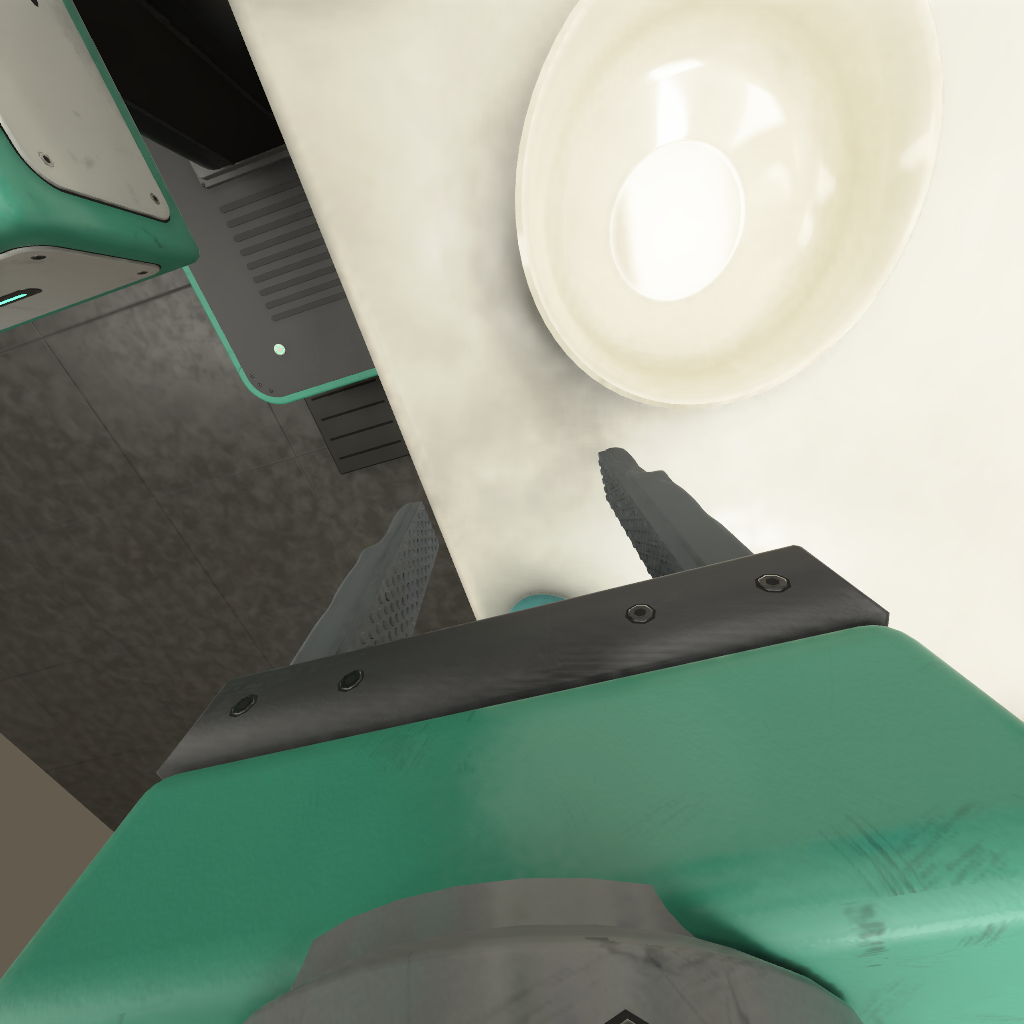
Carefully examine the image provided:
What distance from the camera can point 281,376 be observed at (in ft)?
2.708

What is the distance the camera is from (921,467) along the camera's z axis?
0.214m

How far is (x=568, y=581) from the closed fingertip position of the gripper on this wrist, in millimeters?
77

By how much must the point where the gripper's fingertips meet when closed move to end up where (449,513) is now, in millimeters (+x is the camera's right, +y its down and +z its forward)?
(-35, 6, 36)

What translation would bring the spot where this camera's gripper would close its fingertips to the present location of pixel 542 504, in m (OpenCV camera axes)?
(0.015, 0.001, 0.034)

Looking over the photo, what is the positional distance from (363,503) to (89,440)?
0.740 m

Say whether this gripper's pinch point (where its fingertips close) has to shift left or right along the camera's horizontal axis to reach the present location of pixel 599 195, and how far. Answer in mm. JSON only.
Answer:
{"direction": "right", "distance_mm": 32}

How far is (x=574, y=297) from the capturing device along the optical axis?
16.5 cm

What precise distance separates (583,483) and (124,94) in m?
0.716

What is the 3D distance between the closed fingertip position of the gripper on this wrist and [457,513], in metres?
0.047

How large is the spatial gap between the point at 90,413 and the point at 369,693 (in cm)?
153.2

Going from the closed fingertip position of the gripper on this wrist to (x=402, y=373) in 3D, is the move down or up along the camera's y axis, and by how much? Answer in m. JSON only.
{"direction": "up", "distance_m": 0.059}

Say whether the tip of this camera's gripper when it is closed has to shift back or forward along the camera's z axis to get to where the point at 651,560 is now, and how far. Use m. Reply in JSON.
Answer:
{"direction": "back", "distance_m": 0.066}

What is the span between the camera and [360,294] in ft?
0.588

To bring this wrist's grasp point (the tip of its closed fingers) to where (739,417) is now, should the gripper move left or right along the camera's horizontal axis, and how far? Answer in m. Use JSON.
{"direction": "right", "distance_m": 0.109}

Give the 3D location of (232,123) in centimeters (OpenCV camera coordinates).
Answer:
(-39.0, -54.2, 57.9)

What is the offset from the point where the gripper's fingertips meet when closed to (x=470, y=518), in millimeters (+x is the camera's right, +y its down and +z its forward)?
(-24, 9, 37)

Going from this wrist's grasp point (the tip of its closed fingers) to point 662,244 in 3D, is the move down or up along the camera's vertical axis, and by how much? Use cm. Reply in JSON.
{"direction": "up", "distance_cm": 10.2}

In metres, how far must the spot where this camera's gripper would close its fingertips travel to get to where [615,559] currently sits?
0.081

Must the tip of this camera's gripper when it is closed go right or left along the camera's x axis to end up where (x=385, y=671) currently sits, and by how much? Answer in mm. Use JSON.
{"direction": "left", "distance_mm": 23}
